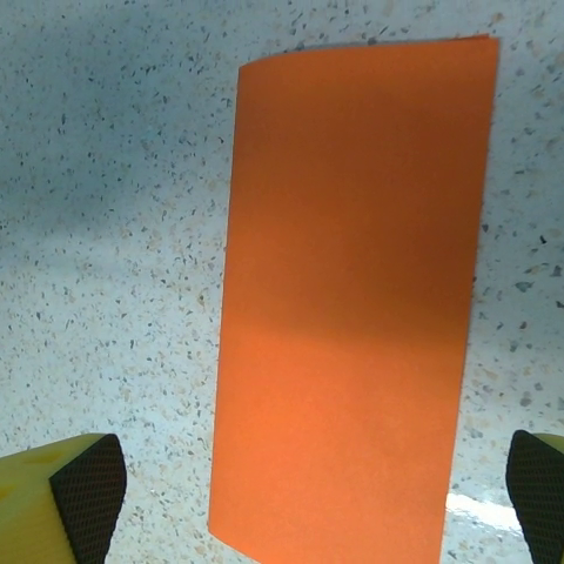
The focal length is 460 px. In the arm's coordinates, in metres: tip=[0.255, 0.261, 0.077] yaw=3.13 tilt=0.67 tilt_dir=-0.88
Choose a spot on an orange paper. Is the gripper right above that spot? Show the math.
Orange paper: at (358, 167)
Spot straight below the gripper: (410, 395)
Gap right in the picture ~ -0.016 m
Gap up in the picture ~ 0.079 m
Picture right, in the arm's axes = (cos(yaw), sin(yaw)) = (cos(3.13), sin(3.13)) = (-1.000, 0.012)
Picture up, in the arm's axes = (-sin(yaw), cos(yaw)) = (-0.012, -1.000)
Move = gap right * picture right + gap up * picture up = -0.016 * (-1.000, 0.012) + 0.079 * (-0.012, -1.000) = (0.015, -0.079) m
Target = tip + move = (0.255, 0.261) + (0.015, -0.079) = (0.270, 0.182) m
Distance to move = sqrt(0.015**2 + (-0.079)**2) = 0.080 m
Lined up (within 0.02 m)? 0.080 >= 0.02, so no
